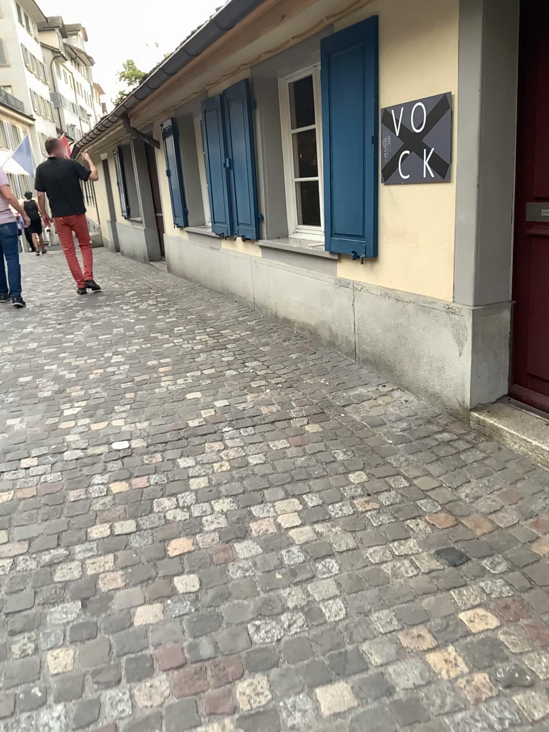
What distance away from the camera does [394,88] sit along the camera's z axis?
3107 mm

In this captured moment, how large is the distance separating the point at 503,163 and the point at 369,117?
0.94 metres

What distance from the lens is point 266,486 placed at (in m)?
2.62

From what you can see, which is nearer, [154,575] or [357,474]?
[154,575]

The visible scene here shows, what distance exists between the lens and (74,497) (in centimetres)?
260

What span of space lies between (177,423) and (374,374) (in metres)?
1.25

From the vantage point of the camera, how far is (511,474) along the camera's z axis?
2555 mm

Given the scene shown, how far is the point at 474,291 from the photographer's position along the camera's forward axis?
2.85m

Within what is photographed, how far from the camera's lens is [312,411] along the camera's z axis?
328cm

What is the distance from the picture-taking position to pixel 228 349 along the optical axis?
4473mm

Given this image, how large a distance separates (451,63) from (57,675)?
2768 millimetres

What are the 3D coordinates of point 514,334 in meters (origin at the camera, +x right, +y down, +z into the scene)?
(1.16, -0.14, 2.95)

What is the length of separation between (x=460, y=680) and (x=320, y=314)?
2.94 metres

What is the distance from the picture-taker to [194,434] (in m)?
3.11

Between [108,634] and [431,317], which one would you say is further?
[431,317]

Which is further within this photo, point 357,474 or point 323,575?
point 357,474

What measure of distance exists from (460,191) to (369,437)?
1215 millimetres

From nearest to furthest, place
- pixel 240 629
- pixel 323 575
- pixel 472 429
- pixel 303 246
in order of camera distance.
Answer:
pixel 240 629 < pixel 323 575 < pixel 472 429 < pixel 303 246

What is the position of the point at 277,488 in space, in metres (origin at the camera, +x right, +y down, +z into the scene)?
(0.01, 0.53, 2.59)

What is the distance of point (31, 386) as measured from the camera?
4.02 metres

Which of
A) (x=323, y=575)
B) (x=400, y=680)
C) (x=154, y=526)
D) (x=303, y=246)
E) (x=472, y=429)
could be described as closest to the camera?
(x=400, y=680)

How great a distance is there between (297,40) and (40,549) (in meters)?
3.40

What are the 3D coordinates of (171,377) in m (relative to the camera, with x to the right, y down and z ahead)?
(-0.68, 0.09, 3.96)
